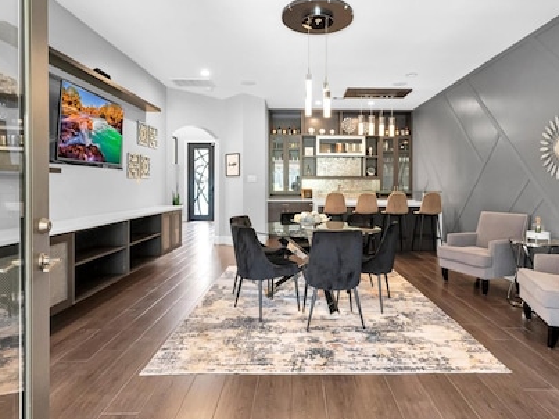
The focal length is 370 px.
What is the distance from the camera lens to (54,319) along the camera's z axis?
3.50 m

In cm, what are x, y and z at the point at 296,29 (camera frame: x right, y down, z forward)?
(20, -196, 392)

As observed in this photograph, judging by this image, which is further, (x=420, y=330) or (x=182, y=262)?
(x=182, y=262)

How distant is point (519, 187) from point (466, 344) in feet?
8.42

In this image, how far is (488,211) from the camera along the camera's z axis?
15.7 ft

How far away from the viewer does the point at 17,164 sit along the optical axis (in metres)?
1.39

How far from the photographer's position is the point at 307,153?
8.43m

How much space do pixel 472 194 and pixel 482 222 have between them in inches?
44.7

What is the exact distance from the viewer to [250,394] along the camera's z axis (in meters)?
2.20

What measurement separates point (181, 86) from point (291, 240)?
400 centimetres

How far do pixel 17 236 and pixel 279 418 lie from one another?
1.47 meters

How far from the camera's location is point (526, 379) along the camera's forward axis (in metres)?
2.22

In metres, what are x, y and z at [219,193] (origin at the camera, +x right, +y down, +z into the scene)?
(-1.19, -0.35, 7.74)

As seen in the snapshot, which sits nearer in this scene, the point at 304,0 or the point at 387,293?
the point at 304,0

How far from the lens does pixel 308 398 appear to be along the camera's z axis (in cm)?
213

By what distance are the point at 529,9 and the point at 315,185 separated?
5588 millimetres

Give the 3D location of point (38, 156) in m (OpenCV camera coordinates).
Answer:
(-0.88, -0.20, 1.42)

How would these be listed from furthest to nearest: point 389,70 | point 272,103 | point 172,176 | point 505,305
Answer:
point 172,176, point 272,103, point 389,70, point 505,305

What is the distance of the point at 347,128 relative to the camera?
315 inches

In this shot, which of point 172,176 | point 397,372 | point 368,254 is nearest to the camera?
point 397,372

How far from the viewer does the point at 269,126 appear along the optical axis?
27.6ft

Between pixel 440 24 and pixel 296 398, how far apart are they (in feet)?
12.5

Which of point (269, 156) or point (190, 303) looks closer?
point (190, 303)
